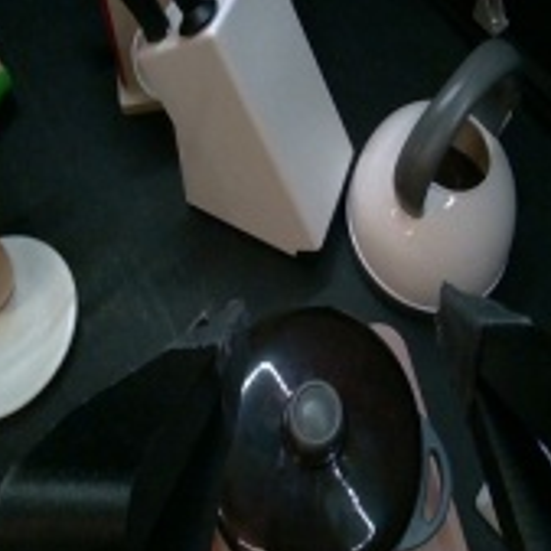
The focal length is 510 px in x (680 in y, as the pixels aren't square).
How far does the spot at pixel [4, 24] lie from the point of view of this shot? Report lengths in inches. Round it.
Close to 23 inches.

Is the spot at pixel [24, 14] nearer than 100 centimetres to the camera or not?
yes

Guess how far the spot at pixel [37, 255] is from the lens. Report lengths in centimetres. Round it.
About 45 centimetres from the camera.

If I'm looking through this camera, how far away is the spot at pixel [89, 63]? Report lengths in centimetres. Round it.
Depth: 55 centimetres.

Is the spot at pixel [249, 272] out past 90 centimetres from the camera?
no

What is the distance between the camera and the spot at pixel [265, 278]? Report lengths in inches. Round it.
18 inches or so.

